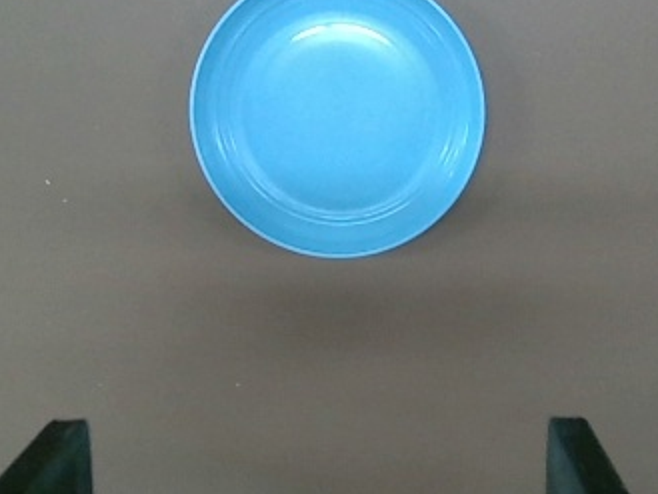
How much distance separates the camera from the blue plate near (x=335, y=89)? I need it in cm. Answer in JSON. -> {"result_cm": 53.7}
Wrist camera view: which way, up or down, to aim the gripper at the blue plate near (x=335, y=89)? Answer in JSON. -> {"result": "up"}
